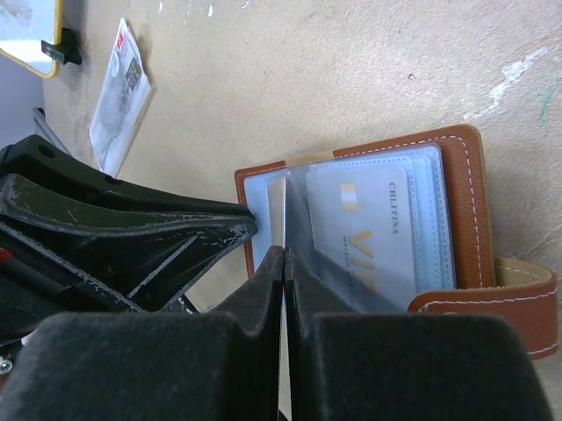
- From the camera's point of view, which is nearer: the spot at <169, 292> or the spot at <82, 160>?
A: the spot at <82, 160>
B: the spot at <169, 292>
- B: the spot at <169, 292>
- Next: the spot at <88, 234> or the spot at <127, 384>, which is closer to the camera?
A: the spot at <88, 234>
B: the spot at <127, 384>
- B: the spot at <127, 384>
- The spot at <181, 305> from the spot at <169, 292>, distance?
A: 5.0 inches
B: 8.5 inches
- A: 5.0 inches
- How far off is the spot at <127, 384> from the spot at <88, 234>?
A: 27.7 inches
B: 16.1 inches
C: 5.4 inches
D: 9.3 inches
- C: 5.4 inches
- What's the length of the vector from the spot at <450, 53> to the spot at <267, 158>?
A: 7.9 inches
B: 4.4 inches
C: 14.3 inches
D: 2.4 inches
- B: 4.4 inches
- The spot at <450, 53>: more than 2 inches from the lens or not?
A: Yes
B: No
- A: Yes
